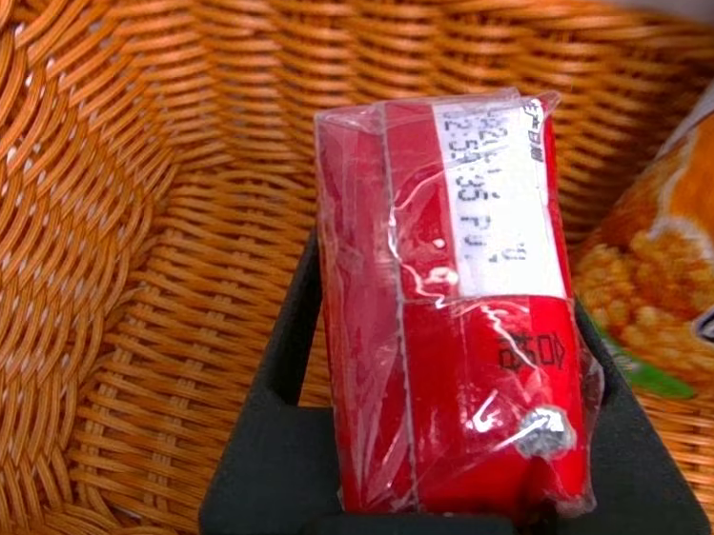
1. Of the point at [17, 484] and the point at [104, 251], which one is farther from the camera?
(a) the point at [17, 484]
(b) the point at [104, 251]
b
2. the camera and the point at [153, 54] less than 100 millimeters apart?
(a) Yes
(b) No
b
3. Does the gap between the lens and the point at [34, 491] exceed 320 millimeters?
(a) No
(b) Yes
a
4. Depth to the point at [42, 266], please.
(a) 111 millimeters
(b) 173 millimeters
b
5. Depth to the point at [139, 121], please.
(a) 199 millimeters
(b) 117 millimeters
a
